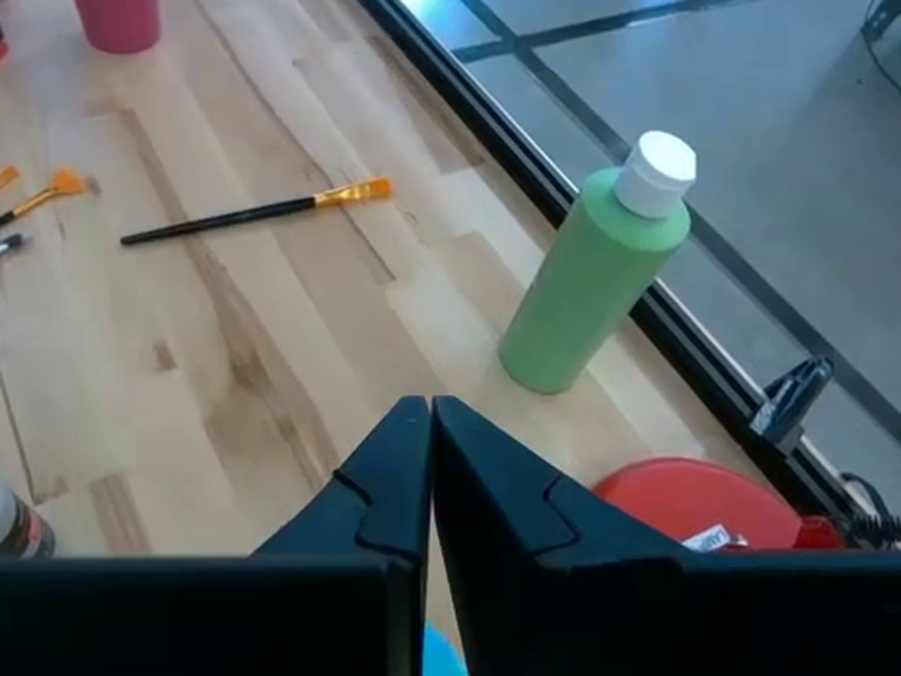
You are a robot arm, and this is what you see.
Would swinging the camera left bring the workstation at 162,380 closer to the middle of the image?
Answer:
Yes.
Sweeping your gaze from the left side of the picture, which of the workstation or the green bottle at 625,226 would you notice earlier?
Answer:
The workstation.
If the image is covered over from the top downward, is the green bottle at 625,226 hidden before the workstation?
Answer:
Yes.
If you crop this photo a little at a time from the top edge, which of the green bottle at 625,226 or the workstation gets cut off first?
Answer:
The green bottle.
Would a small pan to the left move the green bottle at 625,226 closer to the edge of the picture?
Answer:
Yes.
